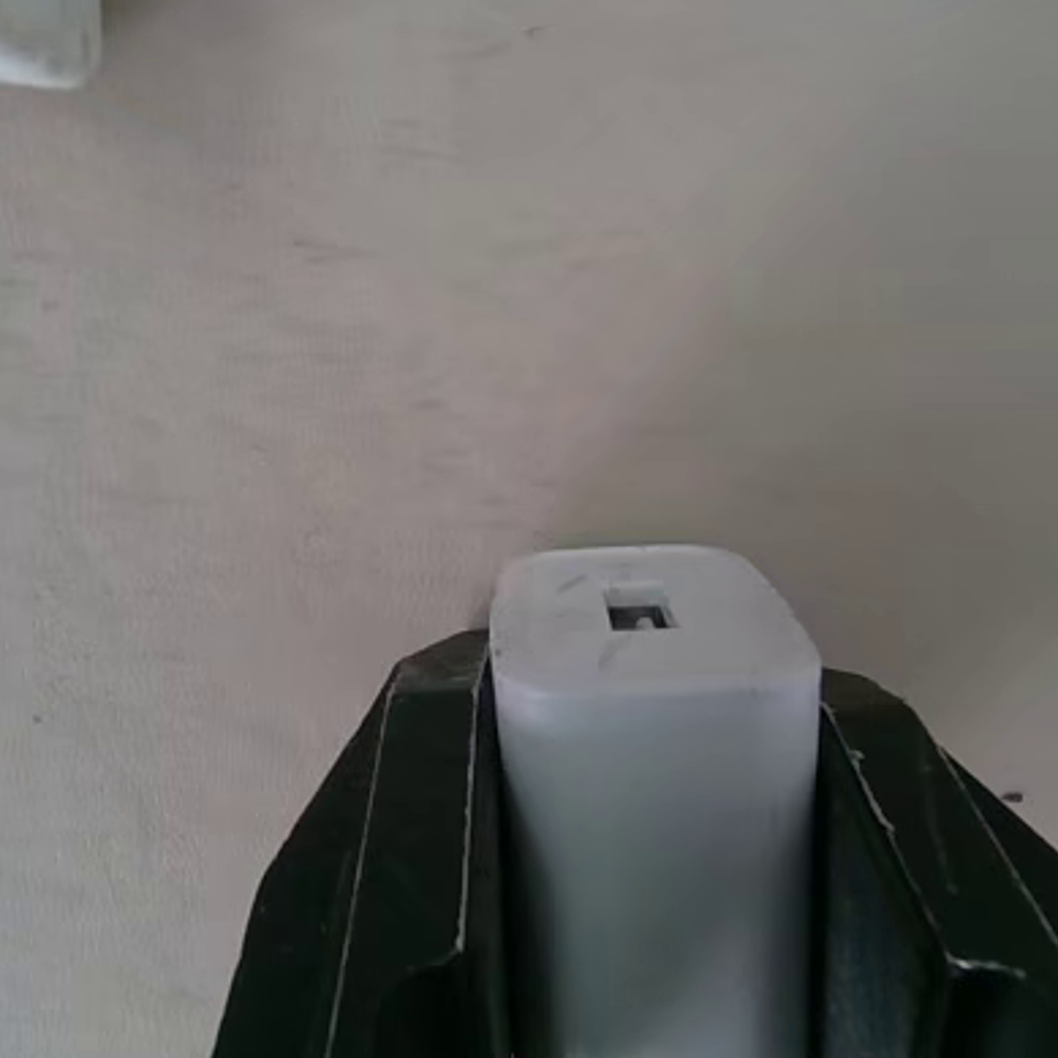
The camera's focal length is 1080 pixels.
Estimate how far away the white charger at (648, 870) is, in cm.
7.8
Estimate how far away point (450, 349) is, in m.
0.100
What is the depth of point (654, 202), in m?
0.098
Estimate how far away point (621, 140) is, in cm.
9.7
